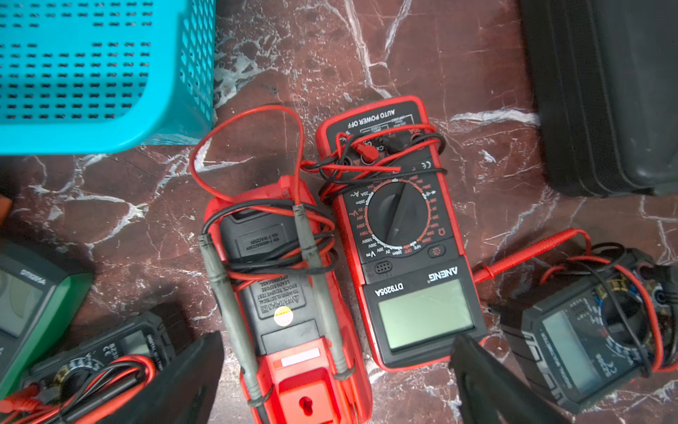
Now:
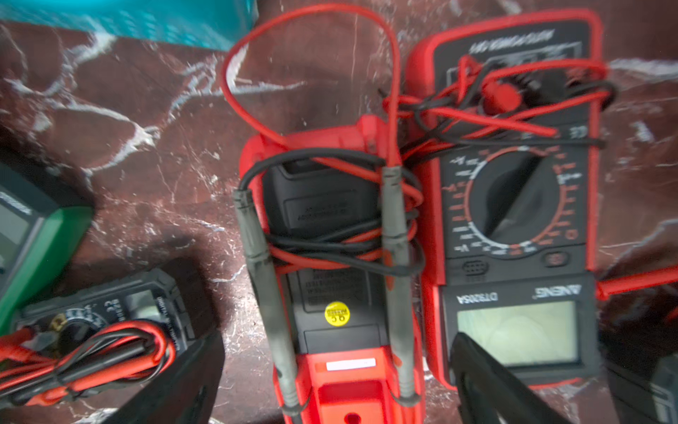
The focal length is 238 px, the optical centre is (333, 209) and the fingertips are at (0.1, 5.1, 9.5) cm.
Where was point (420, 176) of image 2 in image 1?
[334, 208]
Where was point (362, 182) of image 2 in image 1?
[285, 217]
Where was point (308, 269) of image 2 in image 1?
[257, 284]
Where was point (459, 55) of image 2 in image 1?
[338, 131]
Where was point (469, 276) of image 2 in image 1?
[380, 274]
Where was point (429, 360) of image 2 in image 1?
[371, 350]
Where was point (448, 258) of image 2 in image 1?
[363, 263]
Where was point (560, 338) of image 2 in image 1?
[456, 310]
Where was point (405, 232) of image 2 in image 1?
[315, 245]
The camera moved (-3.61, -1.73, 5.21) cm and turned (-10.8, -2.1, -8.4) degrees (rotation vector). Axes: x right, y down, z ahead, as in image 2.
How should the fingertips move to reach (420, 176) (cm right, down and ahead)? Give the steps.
Same point in image 1: (334, 208)
Lens distortion: small
Corrected for the turn = (334, 208) rotated by (10.8, 2.1, 8.4) degrees = (346, 164)
Shift in x = 346 - 420 = -74 px
Pixels from centre = 346 - 333 = 13 px
Depth = (focal length * move right - pixels from centre * move ahead) / shift = (238 * (-3.61) - 13 * 5.21) / (-74) = (-859.18 - 67.73) / (-74) = -926.91 / (-74) = 12.5 cm
Right of the camera = (x - centre x) * depth / focal length = (420 - 333) * 12.5 / 238 = 4.6 cm
Down from the camera = (y - centre y) * depth / focal length = (176 - 209) * 12.5 / 238 = -1.7 cm
Offset = (right, down, depth) - fingertips = (4.6, -1.7, 12.5) - (0.1, 5.1, 9.5) = (4.5, -6.8, 3.0) cm
If I closed now, would that point be between the fingertips? no
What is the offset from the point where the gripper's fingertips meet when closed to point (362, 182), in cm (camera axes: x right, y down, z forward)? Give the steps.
Same point in image 1: (285, 217)
Lens distortion: small
Corrected for the turn = (285, 217) rotated by (10.8, 2.1, 8.4) degrees = (296, 166)
Shift in x = 296 - 362 = -66 px
Pixels from centre = 296 - 333 = -37 px
Depth = (focal length * move right - pixels from centre * move ahead) / shift = (238 * (-3.61) - (-37) * 5.21) / (-66) = (-859.18 - (-192.77)) / (-66) = -666.41 / (-66) = 10.1 cm
Right of the camera = (x - centre x) * depth / focal length = (362 - 333) * 10.1 / 238 = 1.2 cm
Down from the camera = (y - centre y) * depth / focal length = (182 - 209) * 10.1 / 238 = -1.1 cm
Offset = (right, down, depth) - fingertips = (1.2, -1.1, 10.1) - (0.1, 5.1, 9.5) = (1.1, -6.2, 0.6) cm
If I closed now, would that point be between the fingertips? no
